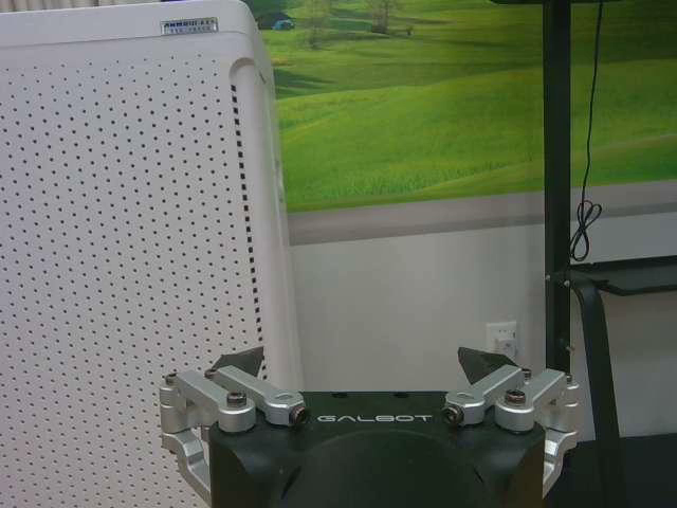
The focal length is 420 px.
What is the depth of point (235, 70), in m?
0.529
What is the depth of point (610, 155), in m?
1.059
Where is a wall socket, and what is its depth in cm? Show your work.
Position in the image: (501, 333)
Endpoints: (487, 341), (517, 340)
Span in pixels = √((517 - 487)² + (341 - 340)²) = 30 px
Physical span ≈ 7.8 cm
Distance from the camera = focal length × physical span / span in pixels = 420 × 7.8 / 30 = 109.2 cm
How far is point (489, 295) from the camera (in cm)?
111.2
